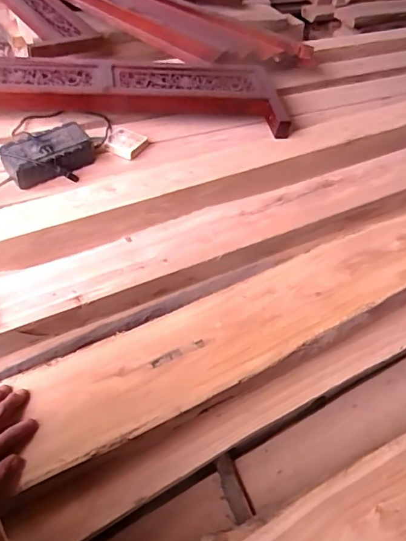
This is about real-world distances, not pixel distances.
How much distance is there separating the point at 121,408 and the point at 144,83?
3.340 feet

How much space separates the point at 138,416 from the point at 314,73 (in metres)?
1.63

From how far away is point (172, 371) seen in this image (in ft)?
2.38

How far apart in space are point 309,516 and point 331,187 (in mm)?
683

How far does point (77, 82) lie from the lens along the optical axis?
4.357ft

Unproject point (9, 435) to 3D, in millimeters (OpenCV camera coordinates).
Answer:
(-260, 222, 616)

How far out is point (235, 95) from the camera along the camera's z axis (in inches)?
53.91

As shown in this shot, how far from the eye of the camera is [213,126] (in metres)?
1.40

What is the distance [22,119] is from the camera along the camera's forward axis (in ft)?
4.19

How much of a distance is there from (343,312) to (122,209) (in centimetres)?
55.6

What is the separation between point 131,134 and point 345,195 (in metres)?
0.61

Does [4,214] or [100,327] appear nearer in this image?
[100,327]

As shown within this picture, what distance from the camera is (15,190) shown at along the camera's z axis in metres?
1.13

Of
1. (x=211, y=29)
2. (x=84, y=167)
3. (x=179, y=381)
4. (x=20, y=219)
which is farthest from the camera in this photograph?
(x=211, y=29)

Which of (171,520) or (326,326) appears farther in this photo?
(326,326)

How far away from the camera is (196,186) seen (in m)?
1.17

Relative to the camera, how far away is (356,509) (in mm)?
675

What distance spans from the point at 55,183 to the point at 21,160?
0.307 feet

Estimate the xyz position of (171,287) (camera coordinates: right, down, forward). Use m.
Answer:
(-0.059, 0.032, 0.871)

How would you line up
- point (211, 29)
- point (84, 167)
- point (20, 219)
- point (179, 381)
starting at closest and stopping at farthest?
point (179, 381) < point (20, 219) < point (84, 167) < point (211, 29)

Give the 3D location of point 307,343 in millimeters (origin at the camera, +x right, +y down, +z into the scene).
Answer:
(176, 123, 779)

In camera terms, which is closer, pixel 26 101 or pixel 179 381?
pixel 179 381

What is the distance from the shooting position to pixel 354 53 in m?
1.89
